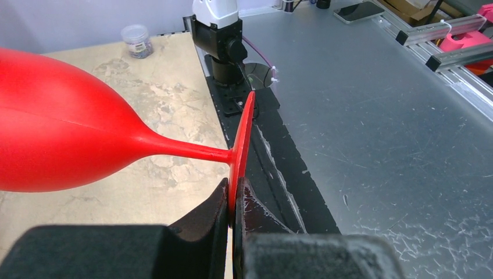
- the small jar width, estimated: 5cm
